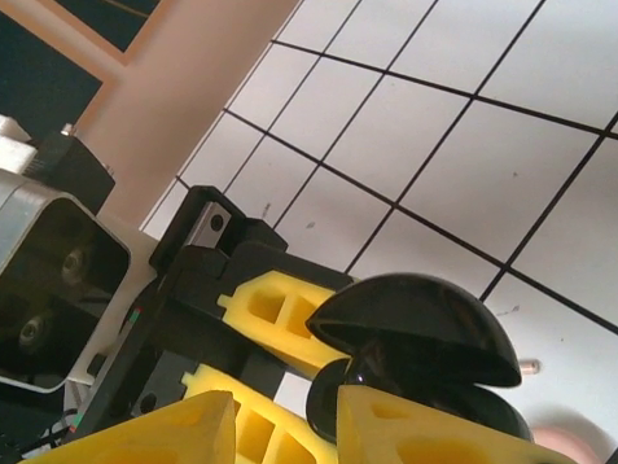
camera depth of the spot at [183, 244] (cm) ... 17.1
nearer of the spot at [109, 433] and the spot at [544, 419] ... spot at [109, 433]
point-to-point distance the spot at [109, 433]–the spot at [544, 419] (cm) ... 26.2
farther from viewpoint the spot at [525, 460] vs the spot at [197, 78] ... spot at [197, 78]
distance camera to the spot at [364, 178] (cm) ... 42.4
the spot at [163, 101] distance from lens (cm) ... 64.3
